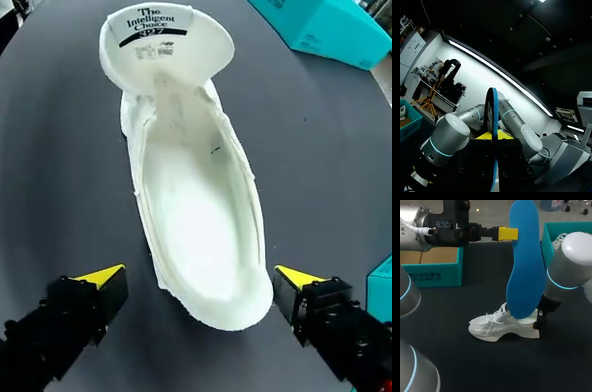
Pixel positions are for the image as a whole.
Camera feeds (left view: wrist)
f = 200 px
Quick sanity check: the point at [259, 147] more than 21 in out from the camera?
nope
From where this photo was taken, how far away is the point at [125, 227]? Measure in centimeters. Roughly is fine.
20 cm
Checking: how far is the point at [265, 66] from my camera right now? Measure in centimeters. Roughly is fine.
26 cm
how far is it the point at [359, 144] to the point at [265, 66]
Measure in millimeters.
206 mm
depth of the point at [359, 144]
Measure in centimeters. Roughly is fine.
26 cm
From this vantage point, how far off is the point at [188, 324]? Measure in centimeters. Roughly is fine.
19 cm
